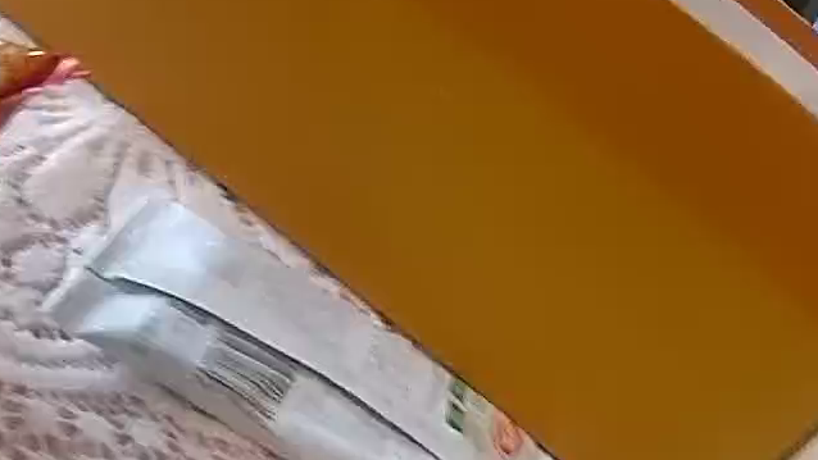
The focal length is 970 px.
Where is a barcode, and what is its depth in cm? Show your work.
Location: (235, 361)
Edges: (207, 347), (284, 397)
Apparent size = √((284 - 207)² + (397 - 347)²) = 92 px
Real size ≈ 2.1 cm
Depth = focal length · real size / apparent size = 970 · 2.1 / 92 = 22.1 cm
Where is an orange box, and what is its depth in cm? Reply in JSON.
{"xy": [527, 113], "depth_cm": 21.4}
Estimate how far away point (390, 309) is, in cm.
25.7
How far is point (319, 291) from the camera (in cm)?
25.8
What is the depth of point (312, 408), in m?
0.23
